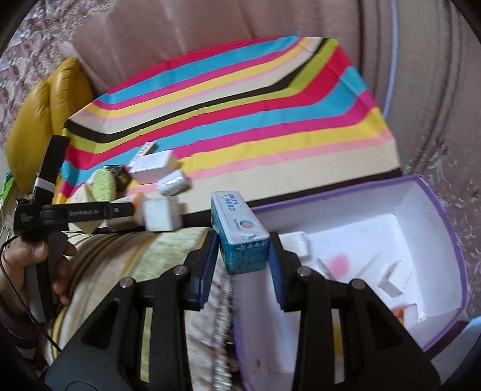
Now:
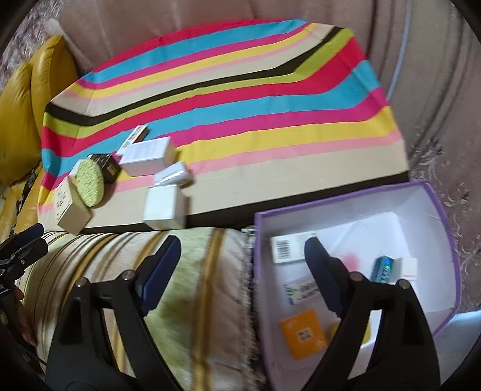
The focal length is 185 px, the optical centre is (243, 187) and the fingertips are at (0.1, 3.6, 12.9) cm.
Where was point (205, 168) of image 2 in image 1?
[202, 175]
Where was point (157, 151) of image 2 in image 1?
[160, 161]
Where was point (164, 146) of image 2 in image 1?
[167, 157]
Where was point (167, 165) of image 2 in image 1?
[168, 172]
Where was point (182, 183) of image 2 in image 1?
[180, 188]
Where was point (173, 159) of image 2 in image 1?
[174, 168]
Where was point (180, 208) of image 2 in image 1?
[175, 210]
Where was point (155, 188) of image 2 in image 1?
[156, 193]
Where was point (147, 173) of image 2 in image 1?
[153, 181]
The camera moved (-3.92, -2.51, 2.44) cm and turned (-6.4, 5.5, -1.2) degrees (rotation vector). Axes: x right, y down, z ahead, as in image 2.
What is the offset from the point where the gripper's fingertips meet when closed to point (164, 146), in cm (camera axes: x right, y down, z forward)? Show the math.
Match in image 1: (167, 157)
Lens distortion: small
Corrected for the turn = (167, 157) rotated by (6.4, -5.5, 1.2) degrees = (144, 131)
Shift in x = 144 - 164 = -20 px
Pixels from centre = 144 - 243 = -99 px
Depth = (focal length · move right - pixels from centre · move ahead) / shift = (185 · (-3.92) - (-99) · 2.44) / (-20) = (-725.2 - (-241.56)) / (-20) = -483.64 / (-20) = 24.2 cm
Right of the camera ≈ -11.1 cm
Down from the camera ≈ -5.8 cm
Offset = (right, down, depth) - fingertips = (-11.1, -5.8, 24.2) - (0.1, 3.6, 12.9) = (-11.2, -9.4, 11.3) cm
Is that point where the fingertips would close? no
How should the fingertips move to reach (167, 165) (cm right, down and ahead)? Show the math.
Match in image 1: (168, 172)
Lens distortion: small
Corrected for the turn = (168, 172) rotated by (6.4, -5.5, 1.2) degrees = (146, 148)
Shift in x = 146 - 167 = -21 px
Pixels from centre = 146 - 243 = -97 px
Depth = (focal length · move right - pixels from centre · move ahead) / shift = (185 · (-3.92) - (-97) · 2.44) / (-21) = (-725.2 - (-236.68)) / (-21) = -488.52 / (-21) = 23.3 cm
Right of the camera ≈ -10.1 cm
Down from the camera ≈ -3.0 cm
Offset = (right, down, depth) - fingertips = (-10.1, -3.0, 23.3) - (0.1, 3.6, 12.9) = (-10.2, -6.6, 10.4) cm
Is that point where the fingertips would close? no
